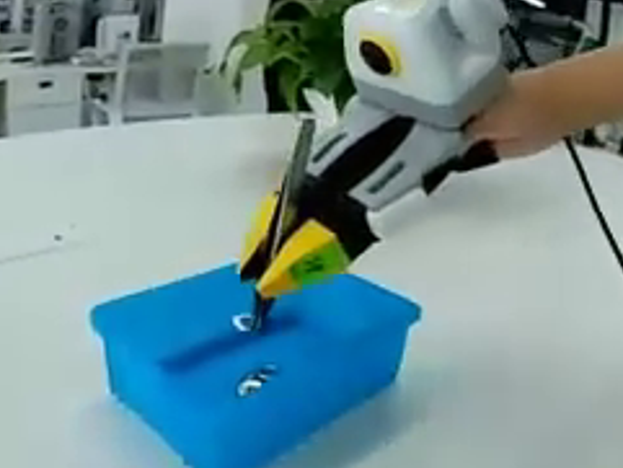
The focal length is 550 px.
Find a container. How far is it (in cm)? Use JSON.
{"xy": [218, 425], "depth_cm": 22.7}
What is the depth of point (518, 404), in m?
0.34
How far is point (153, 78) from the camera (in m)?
2.55
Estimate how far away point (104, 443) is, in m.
0.26
